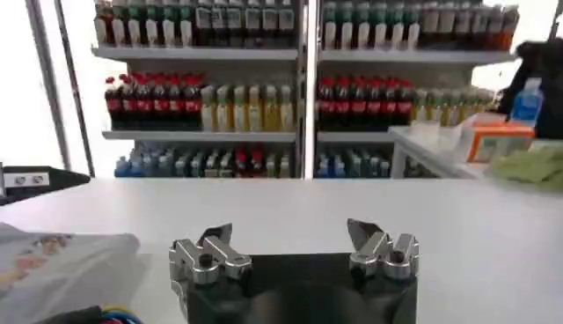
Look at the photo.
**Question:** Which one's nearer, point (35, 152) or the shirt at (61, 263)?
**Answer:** The shirt at (61, 263).

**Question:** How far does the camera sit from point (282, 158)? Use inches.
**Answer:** Approximately 58.3 inches.

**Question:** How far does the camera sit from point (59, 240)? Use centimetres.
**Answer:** Approximately 38.2 centimetres.

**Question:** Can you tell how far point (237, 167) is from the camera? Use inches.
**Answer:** Approximately 54.7 inches.

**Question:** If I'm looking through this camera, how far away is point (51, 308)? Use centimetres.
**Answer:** Approximately 28.0 centimetres.

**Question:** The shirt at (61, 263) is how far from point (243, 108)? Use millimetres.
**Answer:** Approximately 1050 millimetres.

